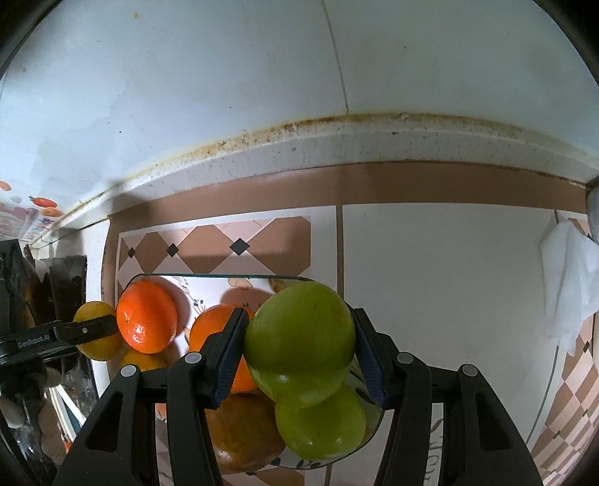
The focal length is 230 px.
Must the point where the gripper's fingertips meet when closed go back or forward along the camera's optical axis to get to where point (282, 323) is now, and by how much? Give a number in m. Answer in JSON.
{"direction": "back", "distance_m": 0.037}

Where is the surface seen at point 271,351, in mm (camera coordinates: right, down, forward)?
(-11, 40, 88)

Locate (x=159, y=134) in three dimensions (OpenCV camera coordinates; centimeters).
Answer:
(-10.6, -9.1, 13.5)

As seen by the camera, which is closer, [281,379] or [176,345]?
[281,379]

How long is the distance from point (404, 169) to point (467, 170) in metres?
0.06

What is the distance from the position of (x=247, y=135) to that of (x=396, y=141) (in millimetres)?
108

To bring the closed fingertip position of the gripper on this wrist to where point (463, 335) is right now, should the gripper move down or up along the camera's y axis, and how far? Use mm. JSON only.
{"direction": "down", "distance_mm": 25}

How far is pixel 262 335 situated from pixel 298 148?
0.13 metres

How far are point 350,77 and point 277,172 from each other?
0.11m

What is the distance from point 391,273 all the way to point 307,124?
0.391 ft

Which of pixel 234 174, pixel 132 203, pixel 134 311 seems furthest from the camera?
pixel 132 203

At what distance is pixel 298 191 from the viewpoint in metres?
0.18

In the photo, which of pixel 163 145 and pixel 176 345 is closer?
pixel 163 145

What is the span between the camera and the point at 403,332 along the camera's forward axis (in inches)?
5.77

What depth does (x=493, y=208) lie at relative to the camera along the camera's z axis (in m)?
0.13

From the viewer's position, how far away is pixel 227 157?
0.16 metres

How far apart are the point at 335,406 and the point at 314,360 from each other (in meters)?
0.04

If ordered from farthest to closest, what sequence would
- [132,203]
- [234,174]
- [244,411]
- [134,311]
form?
[132,203] → [234,174] → [134,311] → [244,411]

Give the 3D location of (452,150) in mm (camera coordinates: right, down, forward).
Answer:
(117, -78, 134)

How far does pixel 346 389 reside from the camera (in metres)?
0.11

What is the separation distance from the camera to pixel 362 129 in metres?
0.13

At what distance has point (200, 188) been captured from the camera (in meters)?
0.21

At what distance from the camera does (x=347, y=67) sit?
0.295 feet

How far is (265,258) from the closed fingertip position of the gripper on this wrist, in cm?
6.9

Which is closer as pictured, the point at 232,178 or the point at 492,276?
the point at 492,276

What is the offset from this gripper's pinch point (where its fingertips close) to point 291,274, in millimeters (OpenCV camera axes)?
(-6, -21, 47)

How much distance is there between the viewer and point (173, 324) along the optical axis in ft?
0.55
